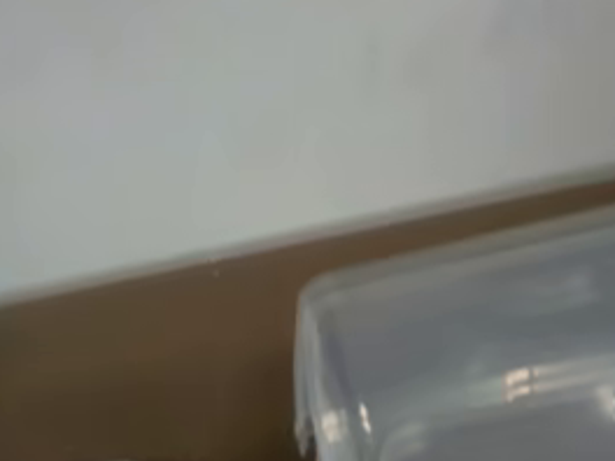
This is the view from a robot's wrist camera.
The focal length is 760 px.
The camera is separated from pixel <485, 101> by 63 cm.
Of pixel <350, 194> and pixel <40, 422>, the camera is closer to pixel <40, 422>.
Straight-line distance, pixel <266, 101> to pixel <357, 182>: 10 cm.
The vector from pixel <8, 150> to pixel <485, 101> has a length of 40 cm.
The distance from the camera to pixel <357, 182> comes out to 66 cm.
The vector from pixel <350, 194> to pixel <180, 29> has a length of 20 cm.
